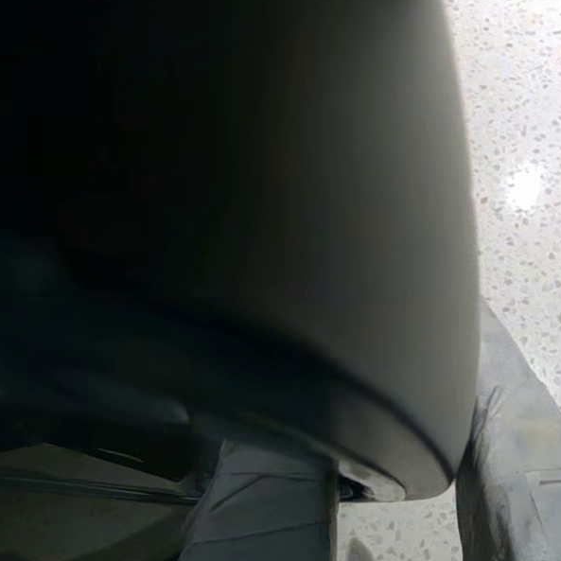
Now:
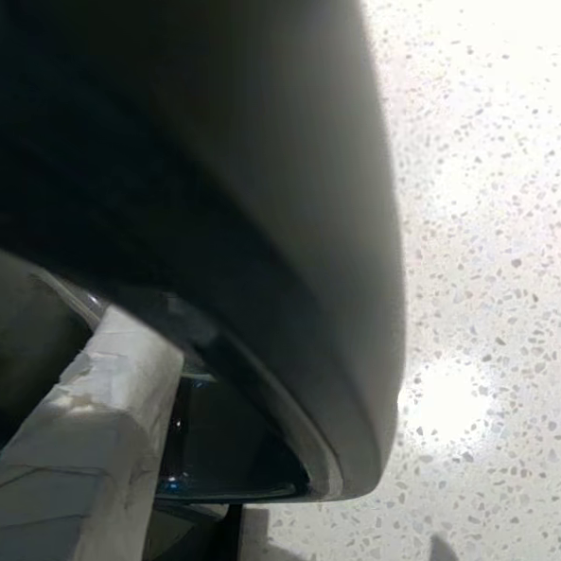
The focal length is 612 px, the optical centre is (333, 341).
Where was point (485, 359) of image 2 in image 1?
out of view
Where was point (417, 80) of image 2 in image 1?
[517, 69]
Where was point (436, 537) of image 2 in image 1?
hidden
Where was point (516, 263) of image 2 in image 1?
out of view
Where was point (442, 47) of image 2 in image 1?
[543, 36]
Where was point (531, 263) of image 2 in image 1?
out of view
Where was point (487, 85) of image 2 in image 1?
out of view
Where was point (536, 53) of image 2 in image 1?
out of view
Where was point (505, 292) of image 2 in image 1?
out of view
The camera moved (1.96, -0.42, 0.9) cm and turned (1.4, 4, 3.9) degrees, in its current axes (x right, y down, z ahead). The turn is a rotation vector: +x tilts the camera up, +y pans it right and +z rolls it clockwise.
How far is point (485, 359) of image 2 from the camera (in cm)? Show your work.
Same point in image 1: out of view, so can't triangulate
Depth by eye ≈ 24.9 cm
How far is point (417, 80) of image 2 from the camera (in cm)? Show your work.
Same point in image 1: (517, 69)
Lens distortion: small
With the camera's turn undone = (517, 69) rotated by (-1.4, -4, -3.9) degrees = (452, 81)
Disparity in x = 452 − 417 = 35 px
Pixels from centre = 452 − 333 = 119 px
Depth = (focal length × move right − pixels from centre × move ahead) ÷ disparity = (612 × 1.96 − 119 × 0.9) ÷ 35 = (1199.52 − 107.1) ÷ 35 = 1092.42 ÷ 35 = 31.2 cm
